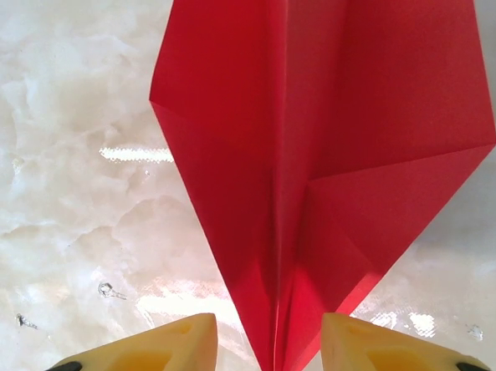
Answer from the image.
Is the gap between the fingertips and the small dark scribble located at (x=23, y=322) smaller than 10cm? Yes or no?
no

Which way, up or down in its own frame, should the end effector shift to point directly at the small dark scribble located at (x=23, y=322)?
down

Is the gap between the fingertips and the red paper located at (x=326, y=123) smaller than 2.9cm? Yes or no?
no

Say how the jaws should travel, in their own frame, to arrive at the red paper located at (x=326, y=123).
right 1.7cm / up 5.1cm / forward 3.0cm

